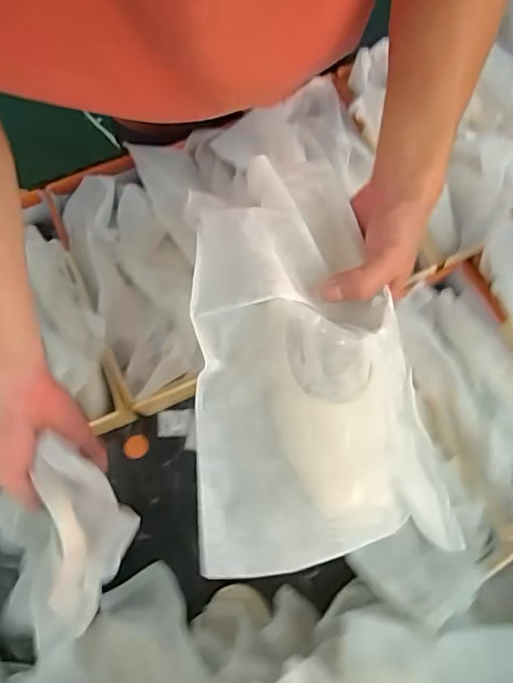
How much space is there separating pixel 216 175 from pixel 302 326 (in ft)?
1.009

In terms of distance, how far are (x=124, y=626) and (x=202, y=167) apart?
19.42 inches

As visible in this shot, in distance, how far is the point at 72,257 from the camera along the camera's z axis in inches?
23.28

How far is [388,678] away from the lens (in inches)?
16.84

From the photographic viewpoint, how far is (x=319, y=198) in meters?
0.414

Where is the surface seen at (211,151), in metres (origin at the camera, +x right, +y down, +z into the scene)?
(-0.052, -0.221, 0.617)

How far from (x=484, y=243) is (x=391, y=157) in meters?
0.239

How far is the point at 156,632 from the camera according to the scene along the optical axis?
0.503 metres

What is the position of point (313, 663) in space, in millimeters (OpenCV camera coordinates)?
(43, 244, 401)

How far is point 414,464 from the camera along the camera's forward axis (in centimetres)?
36.4

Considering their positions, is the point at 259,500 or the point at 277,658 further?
the point at 277,658

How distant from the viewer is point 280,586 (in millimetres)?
576

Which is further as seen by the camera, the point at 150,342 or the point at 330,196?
the point at 150,342

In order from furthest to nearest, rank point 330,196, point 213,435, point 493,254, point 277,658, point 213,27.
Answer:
point 493,254, point 277,658, point 330,196, point 213,435, point 213,27

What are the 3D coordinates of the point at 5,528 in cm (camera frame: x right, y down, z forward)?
(-22.1, 16.4, 46.6)

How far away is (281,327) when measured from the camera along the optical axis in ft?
1.225

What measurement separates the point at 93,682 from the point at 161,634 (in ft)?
0.240

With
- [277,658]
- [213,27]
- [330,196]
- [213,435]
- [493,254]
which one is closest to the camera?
[213,27]

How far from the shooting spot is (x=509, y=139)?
24.40 inches

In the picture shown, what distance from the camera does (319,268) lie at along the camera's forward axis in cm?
39.4

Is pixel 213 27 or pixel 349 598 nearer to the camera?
pixel 213 27

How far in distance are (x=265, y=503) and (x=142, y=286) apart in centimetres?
31.0

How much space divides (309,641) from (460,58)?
54.4 centimetres
